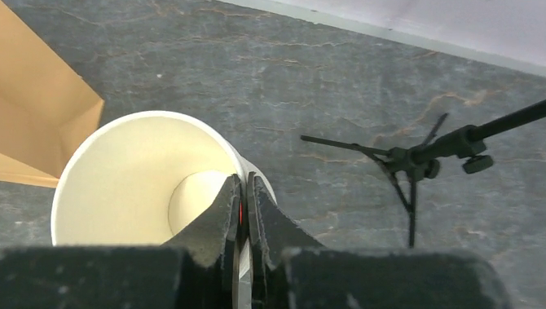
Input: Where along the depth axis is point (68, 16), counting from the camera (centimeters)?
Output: The camera is 42.6 cm from point (68, 16).
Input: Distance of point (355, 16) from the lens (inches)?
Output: 18.7 in.
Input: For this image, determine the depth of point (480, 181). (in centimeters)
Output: Depth: 44.7 cm.
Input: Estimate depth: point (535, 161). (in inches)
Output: Roughly 18.2 in.
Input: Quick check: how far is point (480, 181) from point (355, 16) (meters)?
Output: It's about 0.261 m.
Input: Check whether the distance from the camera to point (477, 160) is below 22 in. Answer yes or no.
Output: Yes
